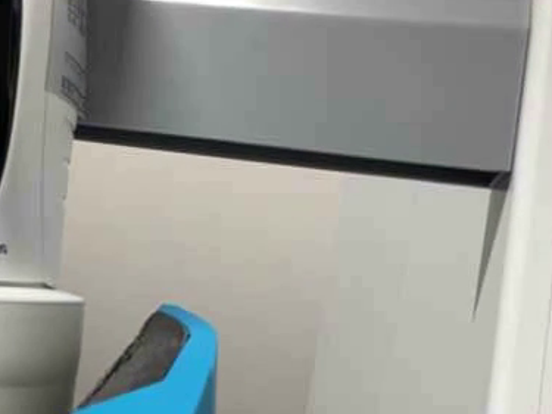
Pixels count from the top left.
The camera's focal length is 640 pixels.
The camera is separated from the pipette seen at (6, 131) by 15.0 centimeters.
Looking through the camera, the point at (40, 190) is about 15.3 centimeters away.
Relative to the camera, the point at (265, 65) sits at a depth of 18.2 centimeters.
From the camera's viewpoint, the farther of the point at (106, 102) and the point at (499, 377) is the point at (106, 102).
The direct distance between the point at (106, 102) and the point at (452, 55) works out to 9.5 centimeters.
